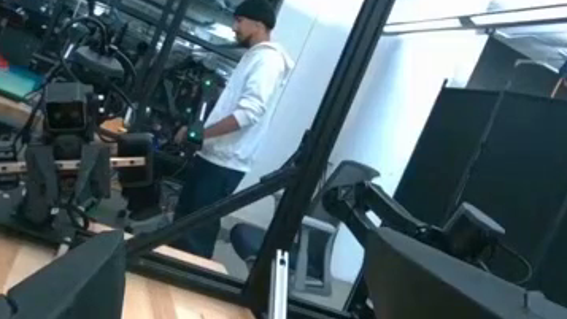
* **point (91, 311) camera depth:** 78 millimeters
* **point (550, 259) camera depth:** 2298 millimeters
* **point (21, 313) camera depth:** 63 millimeters
